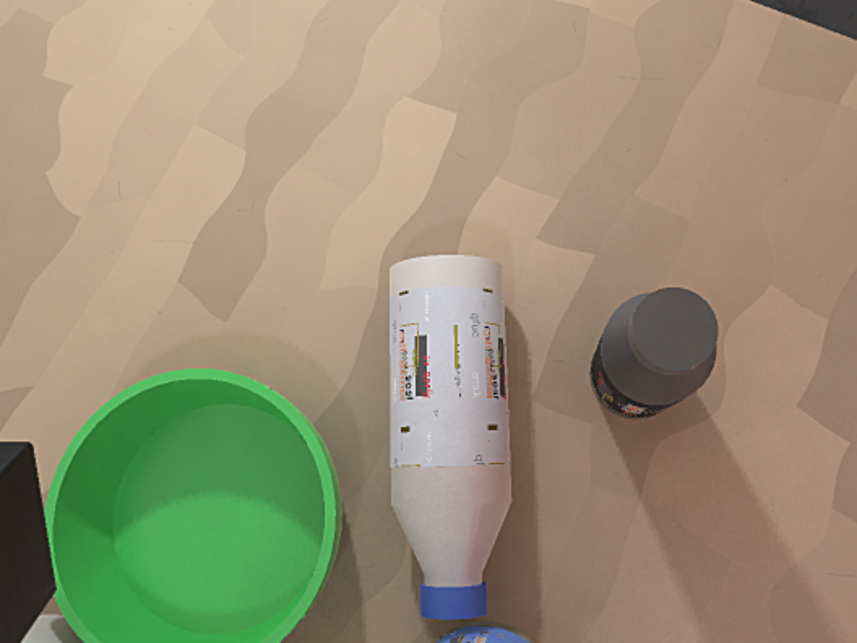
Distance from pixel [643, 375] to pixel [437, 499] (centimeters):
11.0
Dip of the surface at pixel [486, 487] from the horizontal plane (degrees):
40
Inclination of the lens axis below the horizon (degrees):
77
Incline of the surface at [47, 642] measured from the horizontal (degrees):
90
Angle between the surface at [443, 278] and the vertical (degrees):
87
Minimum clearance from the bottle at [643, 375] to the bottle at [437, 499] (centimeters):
4.1
